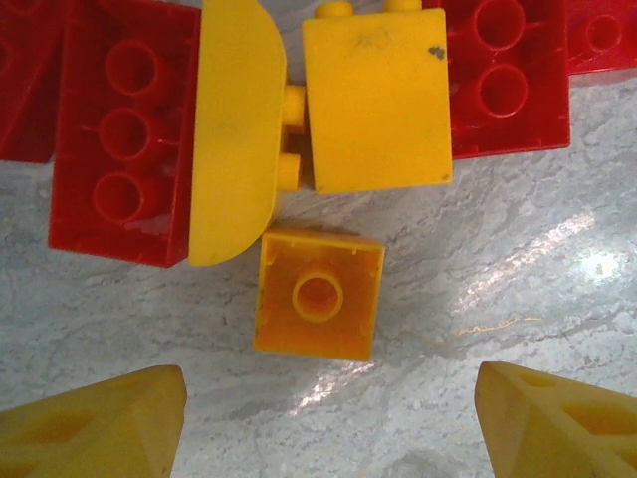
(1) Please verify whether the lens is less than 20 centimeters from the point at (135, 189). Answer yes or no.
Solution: yes
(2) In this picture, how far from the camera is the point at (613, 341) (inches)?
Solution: approx. 5.0 inches
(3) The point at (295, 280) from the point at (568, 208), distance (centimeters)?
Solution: approx. 8.9 centimeters
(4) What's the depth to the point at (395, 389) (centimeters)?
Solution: approx. 13.0 centimeters
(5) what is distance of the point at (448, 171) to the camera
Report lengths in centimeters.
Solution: approx. 8.9 centimeters
